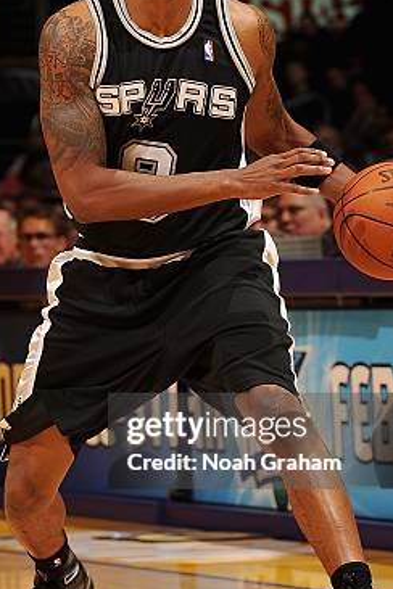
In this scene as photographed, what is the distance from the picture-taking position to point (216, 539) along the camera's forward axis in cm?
883

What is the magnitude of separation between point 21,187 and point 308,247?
6997 mm

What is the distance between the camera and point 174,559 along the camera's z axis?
8.24 meters

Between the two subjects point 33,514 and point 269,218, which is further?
point 269,218

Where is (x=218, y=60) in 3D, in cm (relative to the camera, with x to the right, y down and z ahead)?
(6, -67, 556)

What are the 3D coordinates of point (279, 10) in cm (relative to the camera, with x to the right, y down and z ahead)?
(74, -253, 1720)

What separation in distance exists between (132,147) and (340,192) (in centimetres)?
61

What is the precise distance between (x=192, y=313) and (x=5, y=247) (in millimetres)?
5978

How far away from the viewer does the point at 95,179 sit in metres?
5.32

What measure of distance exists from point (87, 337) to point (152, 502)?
4021 millimetres

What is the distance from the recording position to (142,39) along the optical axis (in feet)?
18.2

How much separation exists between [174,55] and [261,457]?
3583 mm

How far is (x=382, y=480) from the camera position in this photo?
27.2ft

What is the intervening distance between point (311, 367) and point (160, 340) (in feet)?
10.7

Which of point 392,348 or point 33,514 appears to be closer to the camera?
point 33,514

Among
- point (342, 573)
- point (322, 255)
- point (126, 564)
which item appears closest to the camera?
point (342, 573)

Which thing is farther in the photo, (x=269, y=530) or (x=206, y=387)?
(x=269, y=530)

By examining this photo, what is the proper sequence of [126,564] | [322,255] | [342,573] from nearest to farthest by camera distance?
[342,573]
[126,564]
[322,255]

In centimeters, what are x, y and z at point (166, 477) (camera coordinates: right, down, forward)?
(-14, 88, 938)

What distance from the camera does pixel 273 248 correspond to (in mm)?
5653

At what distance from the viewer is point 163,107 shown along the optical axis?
546 cm

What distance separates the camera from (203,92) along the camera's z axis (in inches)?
216

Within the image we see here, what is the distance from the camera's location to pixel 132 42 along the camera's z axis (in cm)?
554
